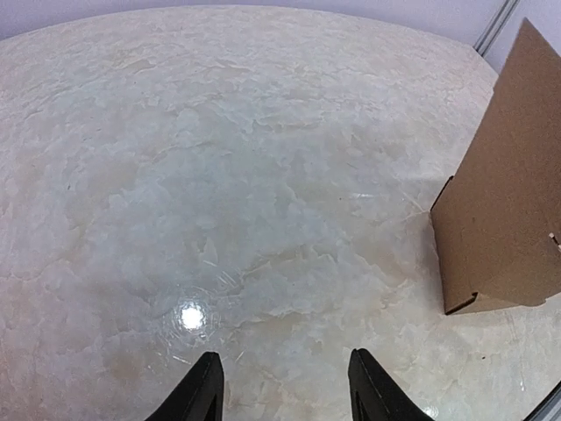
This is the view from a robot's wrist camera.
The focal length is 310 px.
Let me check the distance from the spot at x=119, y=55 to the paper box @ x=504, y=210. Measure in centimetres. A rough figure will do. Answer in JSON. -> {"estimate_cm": 46}
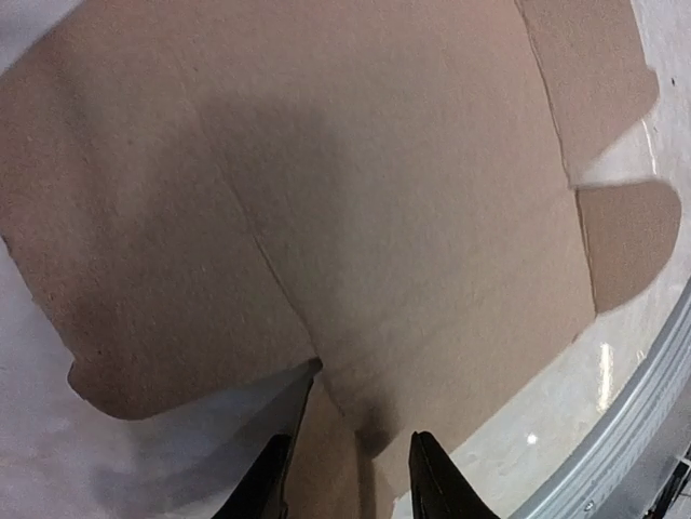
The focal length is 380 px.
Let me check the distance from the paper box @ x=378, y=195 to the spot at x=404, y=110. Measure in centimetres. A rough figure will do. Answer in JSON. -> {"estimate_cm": 2}
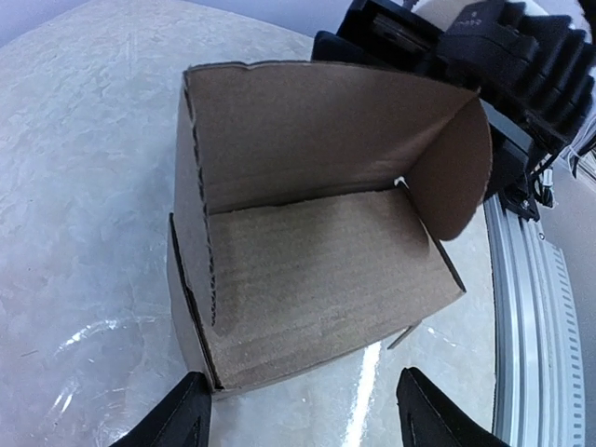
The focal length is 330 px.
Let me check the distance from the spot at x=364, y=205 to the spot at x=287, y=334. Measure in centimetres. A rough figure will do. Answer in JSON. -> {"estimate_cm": 6}
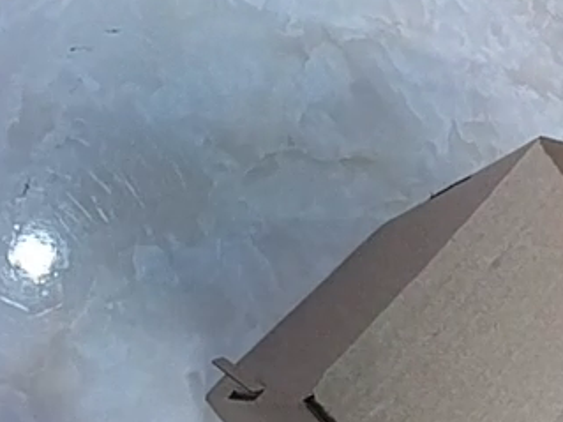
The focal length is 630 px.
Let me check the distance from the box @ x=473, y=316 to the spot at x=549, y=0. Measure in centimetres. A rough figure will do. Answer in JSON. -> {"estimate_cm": 28}
